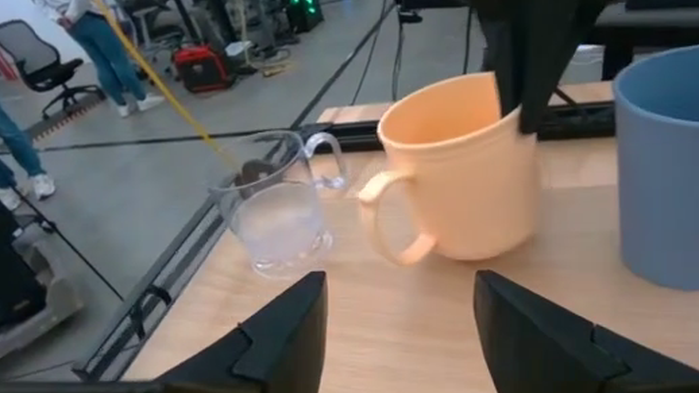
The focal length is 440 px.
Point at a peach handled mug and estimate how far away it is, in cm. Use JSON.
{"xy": [459, 151], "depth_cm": 20.8}
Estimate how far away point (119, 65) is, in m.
3.56
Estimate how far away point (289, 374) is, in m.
0.07
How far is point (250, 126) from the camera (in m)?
3.11
